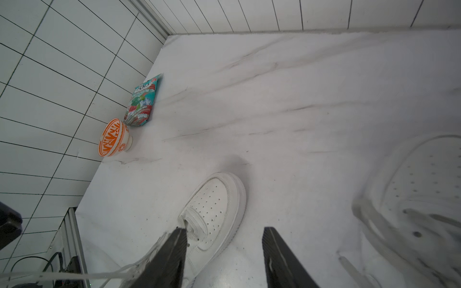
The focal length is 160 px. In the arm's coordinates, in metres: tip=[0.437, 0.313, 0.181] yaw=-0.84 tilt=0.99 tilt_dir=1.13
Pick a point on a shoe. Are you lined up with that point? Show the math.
Shoe: pixel (213, 210)
Going straight down, the gripper lands at: (283, 227)
Gap right in the image ≈ -0.080 m
Gap up in the image ≈ 0.019 m
Image right, in the arm's axes = (cos(yaw), sin(yaw)) = (cos(-0.84), sin(-0.84)) = (0.667, -0.745)
Image up, in the arm's axes = (-sin(yaw), cos(yaw)) = (0.745, 0.667)
Move = gap right · image right + gap up · image up = -0.080 · (0.667, -0.745) + 0.019 · (0.745, 0.667) = (-0.039, 0.072) m
Goal = tip + move = (0.437, 0.313) + (-0.039, 0.072) = (0.398, 0.385) m
Length of the move = √((-0.039)² + 0.072²) = 0.082 m
Lined up (within 0.02 m)? 0.082 ≥ 0.02, so no
